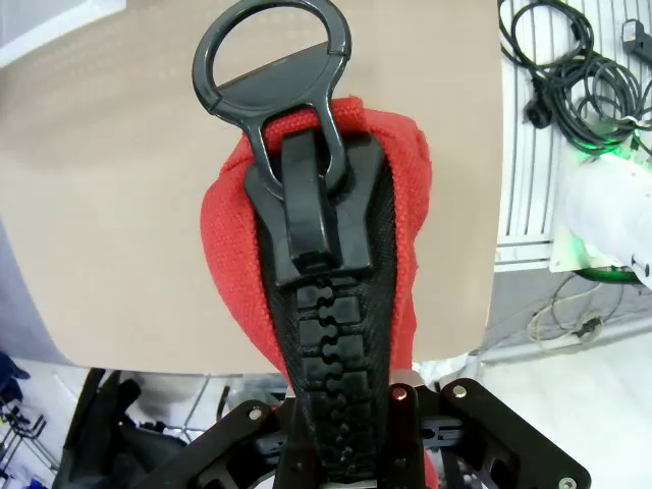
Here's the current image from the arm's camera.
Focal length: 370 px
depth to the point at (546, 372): 143 cm
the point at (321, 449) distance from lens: 8 cm
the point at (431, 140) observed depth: 31 cm
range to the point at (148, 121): 31 cm
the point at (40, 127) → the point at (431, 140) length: 41 cm
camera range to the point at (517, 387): 140 cm
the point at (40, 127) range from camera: 30 cm
